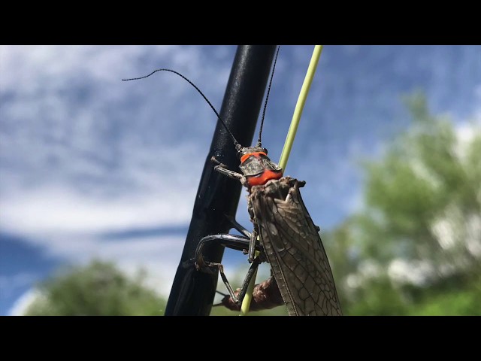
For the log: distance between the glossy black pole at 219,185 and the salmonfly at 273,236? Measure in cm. Around 1.8 centimetres, point to point.
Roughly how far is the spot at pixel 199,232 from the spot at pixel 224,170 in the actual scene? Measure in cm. It's about 1.1 centimetres.
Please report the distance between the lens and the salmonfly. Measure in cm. Approximately 10.3 centimetres.
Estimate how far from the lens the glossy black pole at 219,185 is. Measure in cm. It's roughly 9.1 centimetres from the lens.
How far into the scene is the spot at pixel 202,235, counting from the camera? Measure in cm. The camera is 8.8 centimetres from the spot at pixel 202,235.
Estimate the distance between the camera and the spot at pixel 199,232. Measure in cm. 8.9 centimetres.
